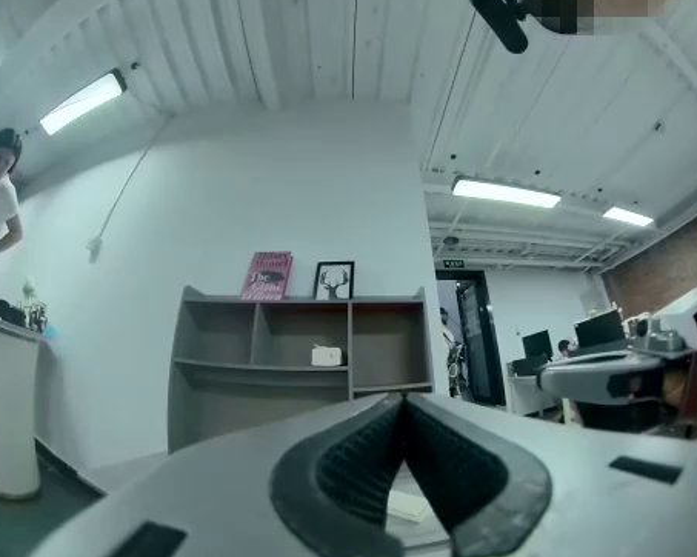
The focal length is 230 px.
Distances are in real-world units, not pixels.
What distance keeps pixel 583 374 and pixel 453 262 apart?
3260 millimetres

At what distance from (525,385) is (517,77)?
11.858 ft

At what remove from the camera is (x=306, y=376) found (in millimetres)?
794

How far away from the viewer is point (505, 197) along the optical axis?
1.67 meters

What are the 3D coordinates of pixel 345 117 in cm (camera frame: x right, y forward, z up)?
(-5.9, 140.6, 108.9)

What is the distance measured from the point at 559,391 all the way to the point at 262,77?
201.0 centimetres

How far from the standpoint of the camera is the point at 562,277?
307.1 centimetres

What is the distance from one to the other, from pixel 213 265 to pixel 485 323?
135.73 inches

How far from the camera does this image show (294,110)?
1.48 metres

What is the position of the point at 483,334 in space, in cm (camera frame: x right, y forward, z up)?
(201.9, 306.2, -87.4)

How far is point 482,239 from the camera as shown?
279.7cm

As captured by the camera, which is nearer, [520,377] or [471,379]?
[520,377]

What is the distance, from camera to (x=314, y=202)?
1.11 meters

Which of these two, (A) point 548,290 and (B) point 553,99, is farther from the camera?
(A) point 548,290

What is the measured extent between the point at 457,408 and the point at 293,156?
1446 millimetres

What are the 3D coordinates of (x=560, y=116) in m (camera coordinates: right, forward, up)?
(1.688, 1.176, 1.395)

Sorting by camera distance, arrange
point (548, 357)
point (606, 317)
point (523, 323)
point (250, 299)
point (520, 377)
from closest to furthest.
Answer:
point (250, 299) < point (606, 317) < point (548, 357) < point (520, 377) < point (523, 323)

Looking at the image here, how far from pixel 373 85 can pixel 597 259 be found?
4670 millimetres

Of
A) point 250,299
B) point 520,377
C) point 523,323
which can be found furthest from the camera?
point 523,323

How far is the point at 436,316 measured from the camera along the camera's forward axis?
0.84 m

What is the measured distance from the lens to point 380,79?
1362 millimetres

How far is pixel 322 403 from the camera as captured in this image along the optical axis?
75.8 cm

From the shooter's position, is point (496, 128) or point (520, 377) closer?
point (496, 128)
